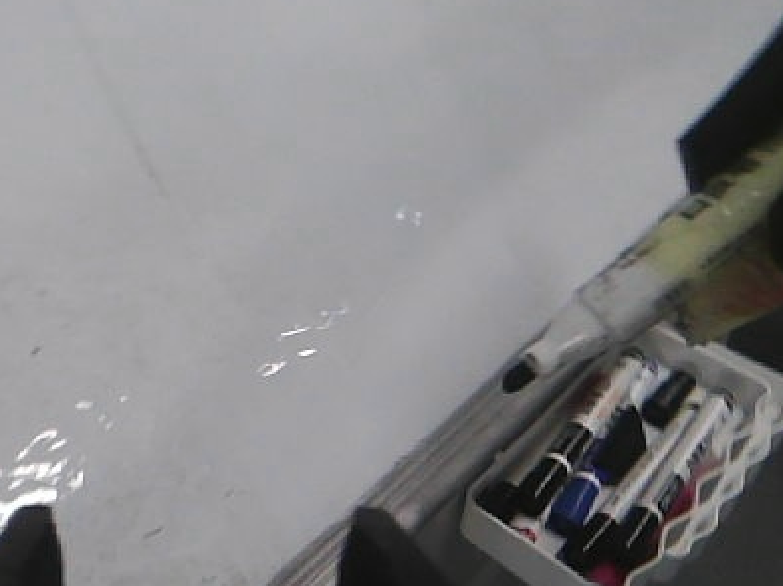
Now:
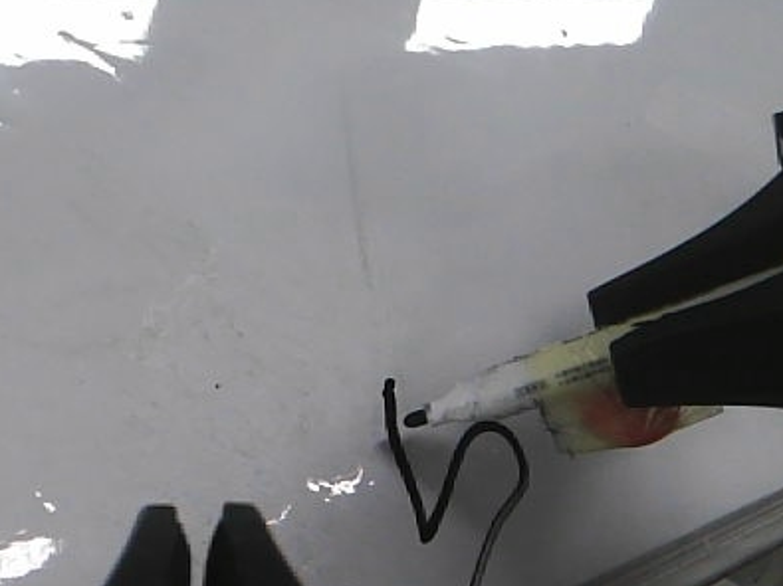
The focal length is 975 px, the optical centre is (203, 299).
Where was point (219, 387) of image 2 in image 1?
[36, 351]
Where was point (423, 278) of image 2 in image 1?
[218, 164]
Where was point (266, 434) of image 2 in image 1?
[102, 379]
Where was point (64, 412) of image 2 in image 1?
out of view
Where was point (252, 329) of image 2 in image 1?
[53, 281]
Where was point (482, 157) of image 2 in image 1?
[244, 19]
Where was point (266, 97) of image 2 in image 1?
out of view
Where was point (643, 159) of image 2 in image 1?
out of view
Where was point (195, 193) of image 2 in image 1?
out of view
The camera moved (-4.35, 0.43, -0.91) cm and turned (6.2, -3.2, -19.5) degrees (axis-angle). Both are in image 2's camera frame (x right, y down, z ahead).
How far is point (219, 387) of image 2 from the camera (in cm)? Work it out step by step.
Match in image 1: (36, 351)
Lens distortion: small
Without the rotation = (36, 351) rotated by (-6.2, 3.2, 19.5) degrees = (64, 405)
Disparity in x = 64 - 219 = -155 px
Pixels from centre = 64 - 203 = -139 px
Depth = (focal length * move right - pixels from centre * move ahead) / disparity = (975 * (-4.35) - (-139) * (-0.91)) / (-155) = (-4241.25 - 126.49) / (-155) = -4367.74 / (-155) = 28.2 cm
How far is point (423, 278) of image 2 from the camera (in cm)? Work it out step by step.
Match in image 1: (218, 164)
Lens distortion: small
Without the rotation = (218, 164) rotated by (-6.2, 3.2, 19.5) degrees = (298, 290)
Disparity in x = 298 - 423 = -125 px
Pixels from centre = 298 - 203 = 95 px
Depth = (focal length * move right - pixels from centre * move ahead) / disparity = (975 * (-4.35) - 95 * (-0.91)) / (-125) = (-4241.25 - (-86.45)) / (-125) = -4154.8 / (-125) = 33.2 cm
